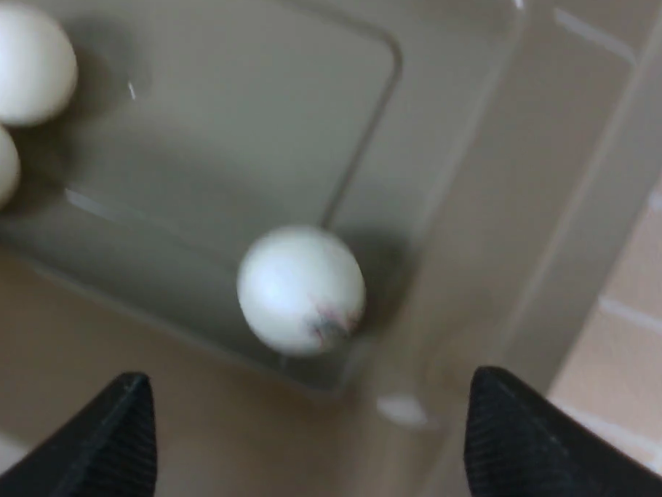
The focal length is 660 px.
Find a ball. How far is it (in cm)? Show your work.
Position in the image: (299, 277)
Endpoints: (271, 231), (330, 348)
Size in pixels = sqrt((330 - 271)^2 + (348 - 231)^2) = 131 px
Physical size ≈ 4.2 cm
Distance = focal length * physical size / size in pixels = 660 * 4.2 / 131 = 21.2 cm
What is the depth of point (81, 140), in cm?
24.8
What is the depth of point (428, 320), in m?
0.193
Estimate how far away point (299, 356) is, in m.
0.234
